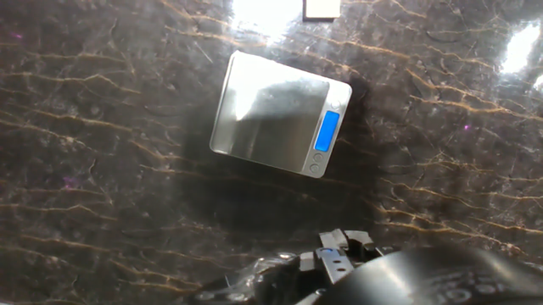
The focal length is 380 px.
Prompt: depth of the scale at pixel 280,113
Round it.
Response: 40 cm or so.

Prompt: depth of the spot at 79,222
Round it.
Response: 43 cm or so.

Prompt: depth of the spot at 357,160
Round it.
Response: 42 cm or so.

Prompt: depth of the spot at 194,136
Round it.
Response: 41 cm or so.

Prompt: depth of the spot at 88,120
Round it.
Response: 40 cm or so.

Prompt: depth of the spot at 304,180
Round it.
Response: 43 cm or so.

